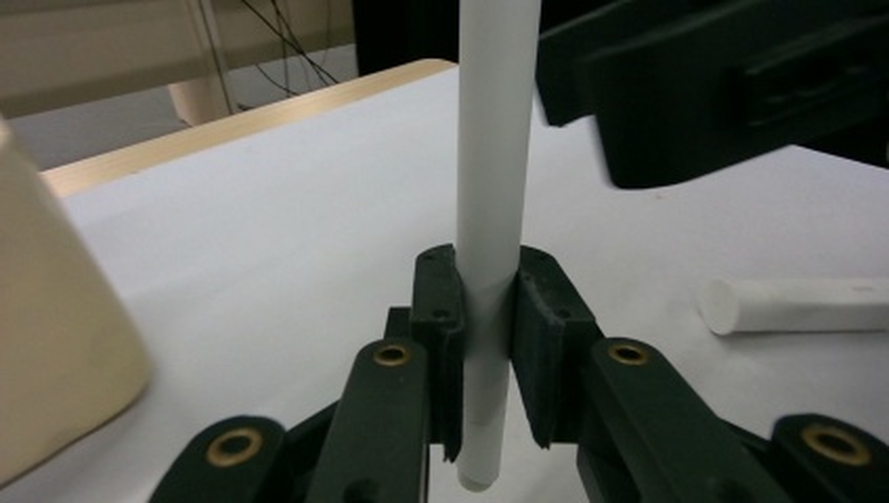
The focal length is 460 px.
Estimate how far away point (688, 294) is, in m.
0.242
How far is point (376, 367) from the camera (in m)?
0.068
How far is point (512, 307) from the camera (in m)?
0.097
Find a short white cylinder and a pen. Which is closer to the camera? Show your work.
Short white cylinder: at (797, 304), depth ≈ 20.7 cm
Pen: at (493, 158), depth ≈ 8.2 cm
Compare the depths: 8.2 < 20.7
Closer to the camera: pen
